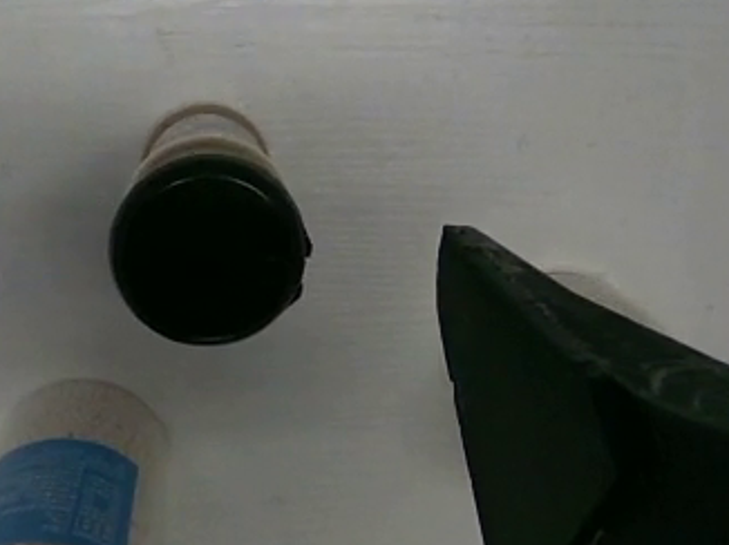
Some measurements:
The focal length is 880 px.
Prompt: Gripper needs to go left or right to reach the blue-labelled bottle located at x=45, y=541?
Response: For the blue-labelled bottle located at x=45, y=541, it's left.

Prompt: Moving forward 0.026 meters along where it's aimed, does the hand stay short of the dark jar located at x=209, y=253? Answer yes or no.
Response: No.

